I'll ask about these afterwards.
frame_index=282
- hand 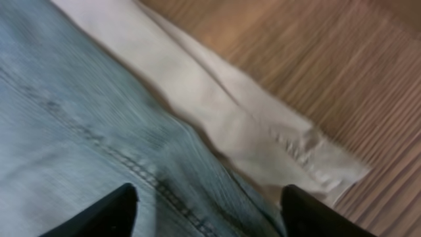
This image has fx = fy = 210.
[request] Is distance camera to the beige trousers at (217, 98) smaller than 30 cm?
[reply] Yes
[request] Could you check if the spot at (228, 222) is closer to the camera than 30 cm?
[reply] Yes
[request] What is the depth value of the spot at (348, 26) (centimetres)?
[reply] 15
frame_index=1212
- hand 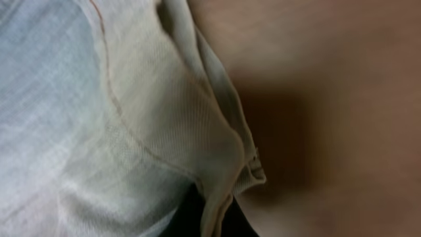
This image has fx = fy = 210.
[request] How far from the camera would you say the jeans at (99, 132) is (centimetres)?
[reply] 12
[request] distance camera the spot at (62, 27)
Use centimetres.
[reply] 12
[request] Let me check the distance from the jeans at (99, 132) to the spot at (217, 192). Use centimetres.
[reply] 8
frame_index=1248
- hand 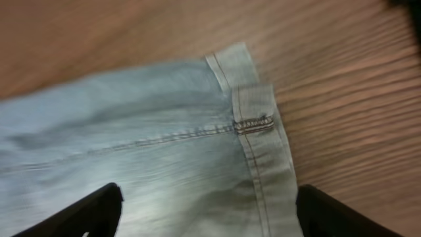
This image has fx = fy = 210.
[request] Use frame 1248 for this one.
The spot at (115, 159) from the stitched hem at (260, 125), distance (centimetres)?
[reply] 15
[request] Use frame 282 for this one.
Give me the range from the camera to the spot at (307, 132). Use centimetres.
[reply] 13
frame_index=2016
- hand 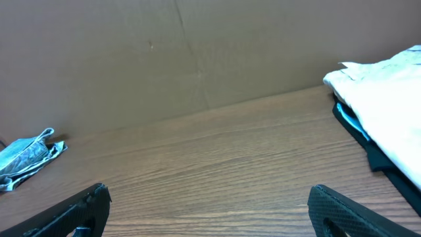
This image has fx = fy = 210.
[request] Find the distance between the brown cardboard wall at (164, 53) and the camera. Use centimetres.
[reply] 58
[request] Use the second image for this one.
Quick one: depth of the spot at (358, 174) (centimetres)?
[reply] 9
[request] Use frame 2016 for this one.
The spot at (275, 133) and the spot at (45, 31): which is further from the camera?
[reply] spot at (45, 31)
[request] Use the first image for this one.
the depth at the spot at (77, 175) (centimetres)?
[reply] 13
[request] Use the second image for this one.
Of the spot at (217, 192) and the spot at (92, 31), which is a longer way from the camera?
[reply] spot at (92, 31)
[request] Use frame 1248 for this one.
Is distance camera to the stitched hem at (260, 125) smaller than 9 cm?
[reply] No
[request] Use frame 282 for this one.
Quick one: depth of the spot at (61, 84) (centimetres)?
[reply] 14
